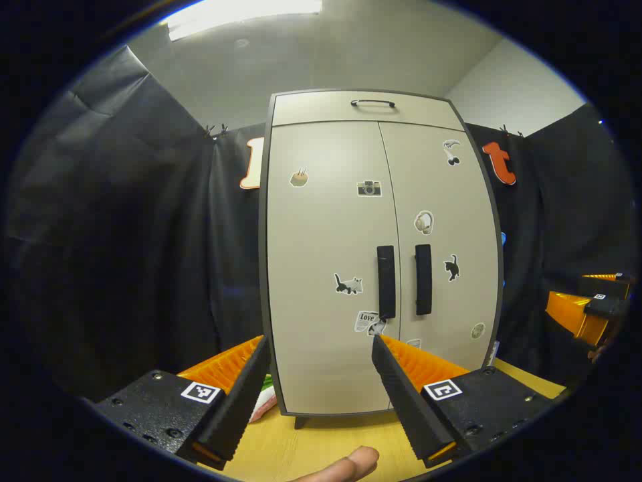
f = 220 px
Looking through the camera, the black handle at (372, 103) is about 16.1 in away.
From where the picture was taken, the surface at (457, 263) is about 14.0 in away.
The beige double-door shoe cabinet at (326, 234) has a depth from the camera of 14.8 in.
